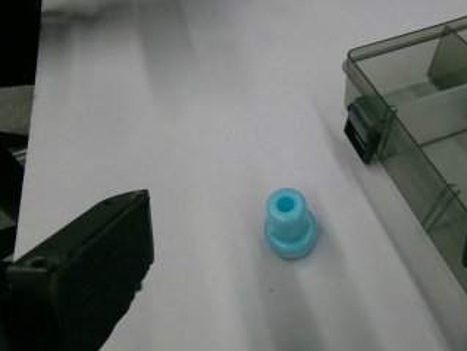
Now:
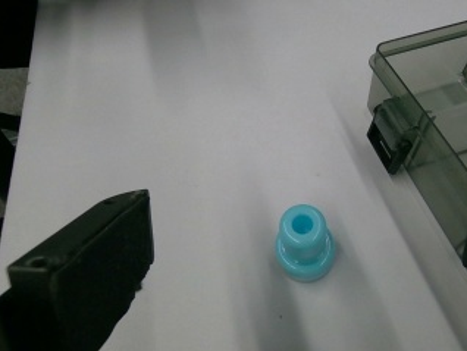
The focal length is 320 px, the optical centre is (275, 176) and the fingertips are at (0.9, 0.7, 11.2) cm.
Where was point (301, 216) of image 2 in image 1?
[284, 197]
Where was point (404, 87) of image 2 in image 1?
[371, 87]
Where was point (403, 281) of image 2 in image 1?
[378, 256]
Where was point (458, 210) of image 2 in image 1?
[425, 194]
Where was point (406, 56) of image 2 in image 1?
[374, 60]
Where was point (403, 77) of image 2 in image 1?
[371, 78]
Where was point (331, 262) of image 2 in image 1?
[314, 240]
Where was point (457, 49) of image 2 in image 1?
[420, 53]
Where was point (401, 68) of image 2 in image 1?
[370, 71]
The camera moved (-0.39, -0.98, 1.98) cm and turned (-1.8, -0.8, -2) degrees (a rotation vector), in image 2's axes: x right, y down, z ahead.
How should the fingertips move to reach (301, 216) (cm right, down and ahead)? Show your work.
Match in image 1: (284, 197)
Lens distortion: small
Corrected for the turn = (284, 197) rotated by (1.8, 0.8, 2) degrees = (288, 187)
Shift in y = 187 - 216 = -29 px
Pixels from centre = 187 - 176 = 11 px
Depth = (focal length * move down - pixels from centre * move ahead) / shift = (320 * (-0.98) - 11 * 1.98) / (-29) = (-313.6 - 21.78) / (-29) = -335.38 / (-29) = 11.6 cm
Right of the camera = (x - centre x) * depth / focal length = (301 - 275) * 11.6 / 320 = 0.9 cm
Down from the camera = (y - centre y) * depth / focal length = (216 - 176) * 11.6 / 320 = 1.4 cm
Offset = (right, down, depth) - fingertips = (0.9, 1.4, 11.6) - (0.9, 0.7, 11.2) = (0.0, 0.7, 0.4) cm
Between the fingers? yes
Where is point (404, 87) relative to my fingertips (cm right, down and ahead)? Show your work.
Match in image 1: (371, 87)
Lens distortion: small
Corrected for the turn = (371, 87) rotated by (1.8, 0.8, 2) degrees = (380, 79)
Shift in x = 380 - 404 = -24 px
Pixels from centre = 380 - 275 = 105 px
Depth = (focal length * move right - pixels from centre * move ahead) / shift = (320 * (-0.39) - 105 * 1.98) / (-24) = (-124.8 - 207.9) / (-24) = -332.7 / (-24) = 13.9 cm
Right of the camera = (x - centre x) * depth / focal length = (404 - 275) * 13.9 / 320 = 5.6 cm
Down from the camera = (y - centre y) * depth / focal length = (87 - 176) * 13.9 / 320 = -3.9 cm
Offset = (right, down, depth) - fingertips = (5.6, -3.9, 13.9) - (0.9, 0.7, 11.2) = (4.7, -4.6, 2.7) cm
Between the fingers? no
